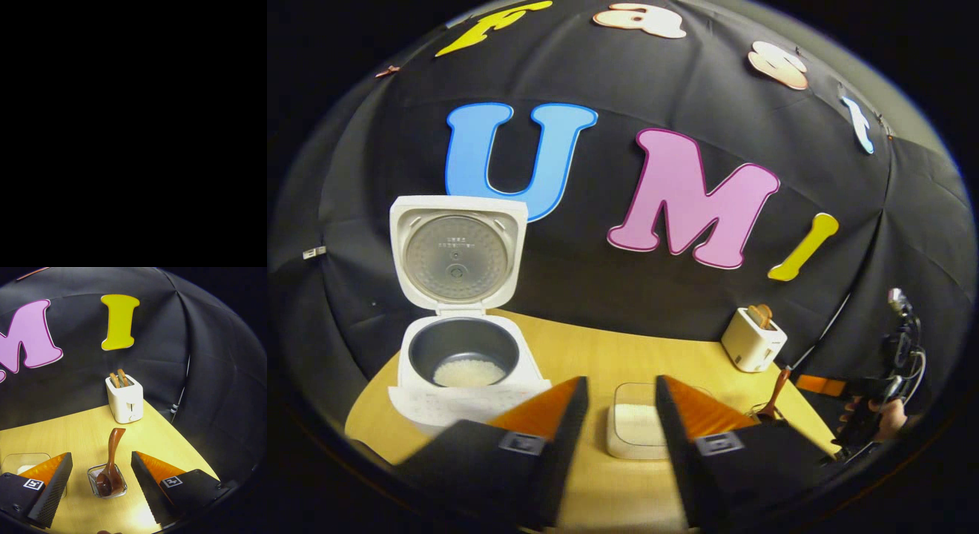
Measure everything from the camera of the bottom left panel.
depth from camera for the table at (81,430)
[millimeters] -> 461 mm.
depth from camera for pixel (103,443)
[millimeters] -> 402 mm.
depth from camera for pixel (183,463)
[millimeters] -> 310 mm.
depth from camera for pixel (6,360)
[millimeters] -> 206 mm.
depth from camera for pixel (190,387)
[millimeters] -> 584 mm.
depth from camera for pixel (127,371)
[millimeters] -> 580 mm.
